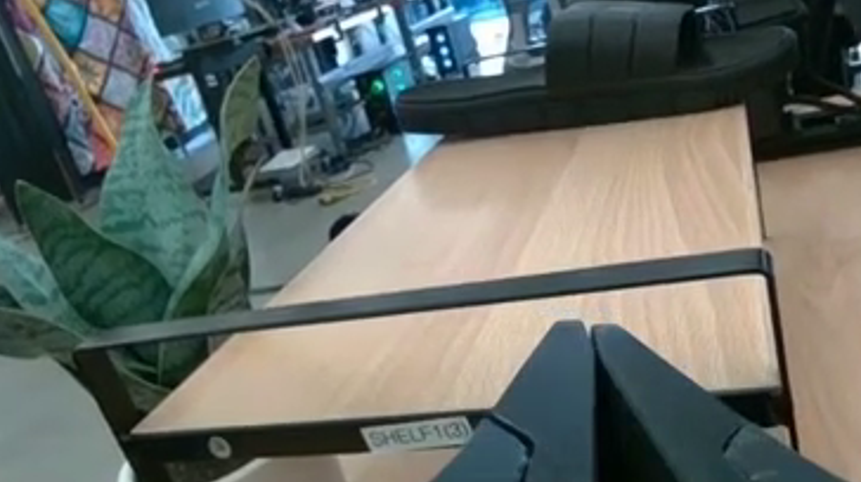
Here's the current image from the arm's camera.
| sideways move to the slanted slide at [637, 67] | 2 inches right. |
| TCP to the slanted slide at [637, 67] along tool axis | 13 inches. |
